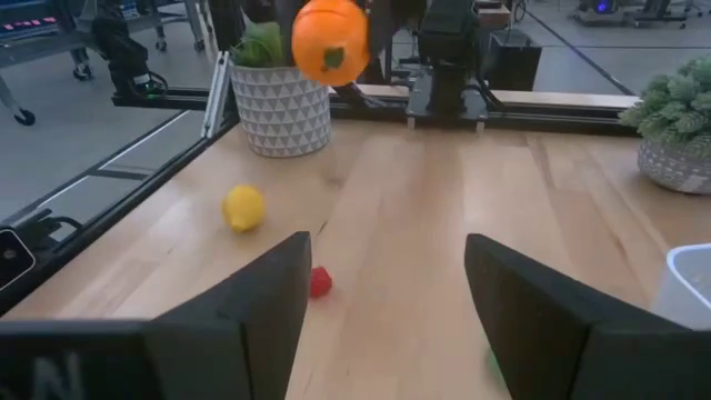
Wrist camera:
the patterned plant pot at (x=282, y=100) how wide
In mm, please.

123

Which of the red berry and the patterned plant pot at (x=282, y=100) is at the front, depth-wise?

red berry

